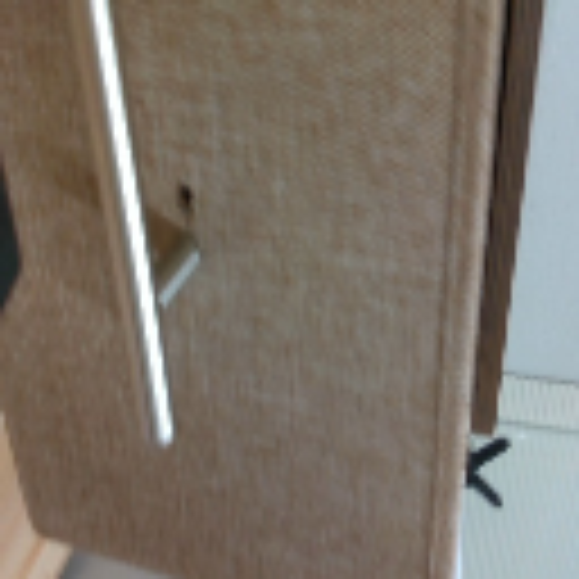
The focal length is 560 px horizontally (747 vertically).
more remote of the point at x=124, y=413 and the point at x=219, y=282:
The point at x=124, y=413
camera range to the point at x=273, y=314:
193 millimetres
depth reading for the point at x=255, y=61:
165 millimetres
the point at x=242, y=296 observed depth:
195 millimetres
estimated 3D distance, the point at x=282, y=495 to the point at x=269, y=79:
126 millimetres
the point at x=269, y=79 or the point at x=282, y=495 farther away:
The point at x=282, y=495
